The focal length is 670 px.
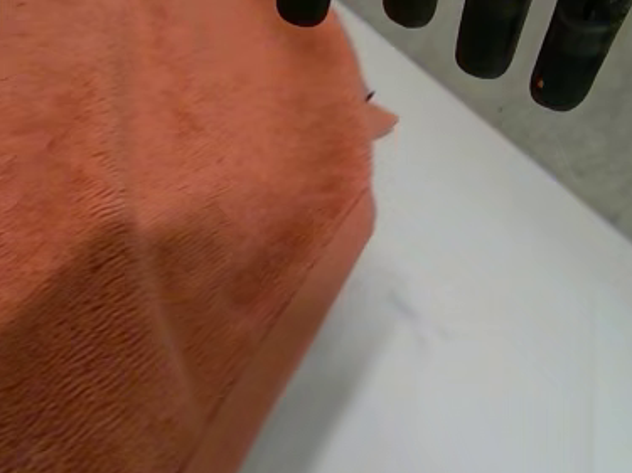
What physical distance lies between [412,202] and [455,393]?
14.3 centimetres

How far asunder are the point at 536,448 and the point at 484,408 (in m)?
0.029

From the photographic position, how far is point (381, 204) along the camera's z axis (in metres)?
0.370

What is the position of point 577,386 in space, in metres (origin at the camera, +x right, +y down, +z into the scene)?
(0.135, 0.078, 0.349)

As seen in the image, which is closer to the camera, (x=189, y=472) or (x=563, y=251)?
(x=189, y=472)

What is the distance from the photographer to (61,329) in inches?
7.30

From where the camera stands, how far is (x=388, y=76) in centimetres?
56.4

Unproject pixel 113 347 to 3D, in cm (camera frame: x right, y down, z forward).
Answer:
(-5.9, 3.2, 18.9)

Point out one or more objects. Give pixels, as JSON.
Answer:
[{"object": "towel", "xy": [135, 295]}]

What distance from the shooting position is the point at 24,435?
159mm

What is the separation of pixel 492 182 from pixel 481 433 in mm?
287

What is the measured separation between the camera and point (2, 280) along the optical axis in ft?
0.614

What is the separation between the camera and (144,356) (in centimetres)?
19.1

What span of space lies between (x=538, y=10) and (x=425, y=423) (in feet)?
1.519

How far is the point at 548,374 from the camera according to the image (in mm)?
341

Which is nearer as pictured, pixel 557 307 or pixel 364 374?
pixel 364 374

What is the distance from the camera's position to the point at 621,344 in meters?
0.430
